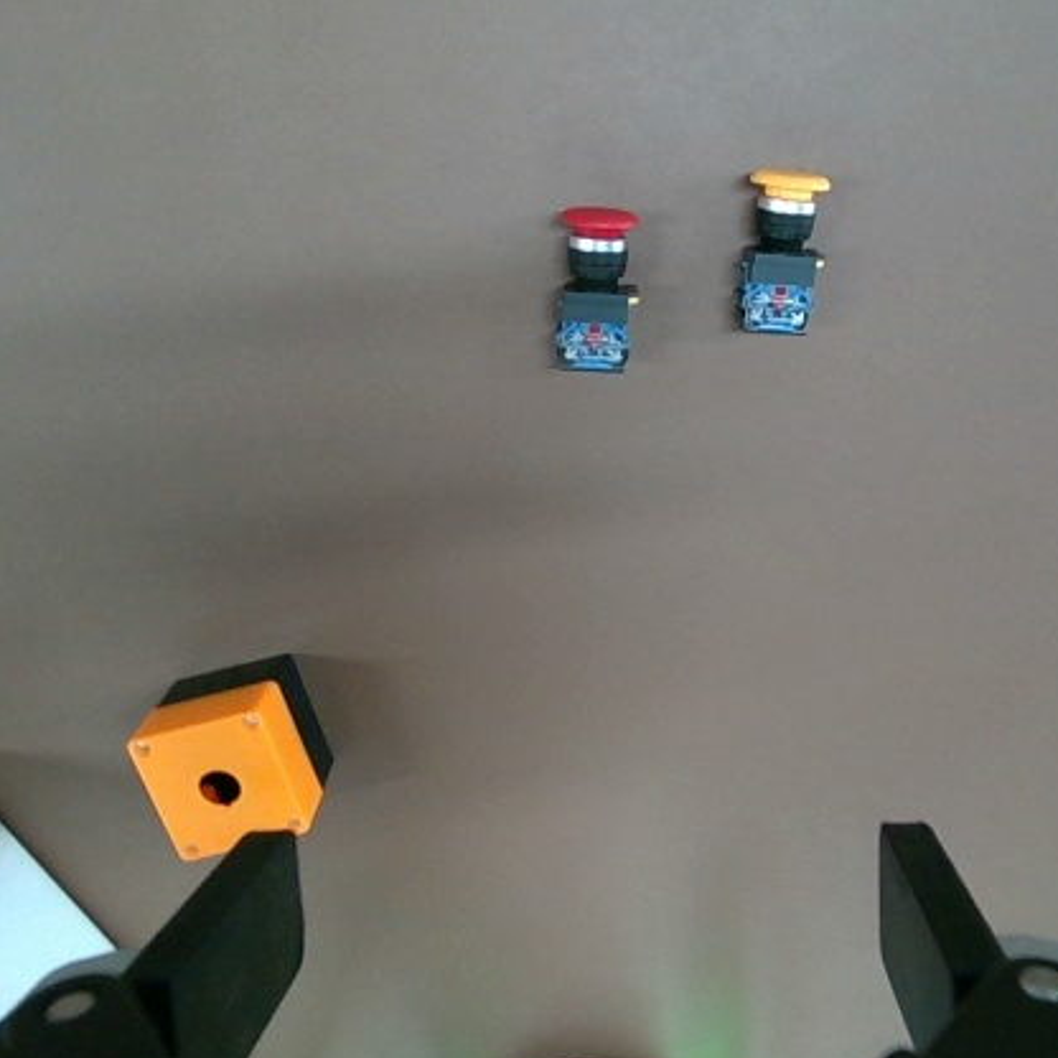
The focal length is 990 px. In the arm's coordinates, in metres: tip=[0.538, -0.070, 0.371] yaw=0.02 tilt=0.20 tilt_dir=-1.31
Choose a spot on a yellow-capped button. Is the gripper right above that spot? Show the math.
Yellow-capped button: pixel (792, 186)
Where the gripper would land: (592, 383)
Offset right in the picture ≈ 0.097 m
Offset up in the picture ≈ 0.099 m
Picture right, in the arm's axes = (cos(yaw), sin(yaw)) = (cos(0.02), sin(0.02)) = (1.000, 0.020)
Picture up, in the arm's axes = (-sin(yaw), cos(yaw)) = (-0.020, 1.000)
Move = offset right × picture right + offset up × picture up = 0.097 × (1.000, 0.020) + 0.099 × (-0.020, 1.000) = (0.095, 0.101) m
Target = tip + move = (0.538, -0.070) + (0.095, 0.101) = (0.633, 0.031) m
Length of the move = √(0.095² + 0.101²) = 0.139 m
Lined up (within 0.02 m)? 0.139 ≥ 0.02, so no
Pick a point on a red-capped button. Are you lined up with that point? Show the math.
Red-capped button: pixel (588, 219)
Where the gripper would land: (592, 383)
Offset right in the picture ≈ 0.000 m
Offset up in the picture ≈ 0.085 m
Picture right, in the arm's axes = (cos(yaw), sin(yaw)) = (cos(0.02), sin(0.02)) = (1.000, 0.020)
Picture up, in the arm's axes = (-sin(yaw), cos(yaw)) = (-0.020, 1.000)
Move = offset right × picture right + offset up × picture up = 0.000 × (1.000, 0.020) + 0.085 × (-0.020, 1.000) = (-0.002, 0.085) m
Target = tip + move = (0.538, -0.070) + (-0.002, 0.085) = (0.536, 0.015) m
Length of the move = √((-0.002)² + 0.085²) = 0.085 m
Lined up (within 0.02 m)? 0.085 ≥ 0.02, so no
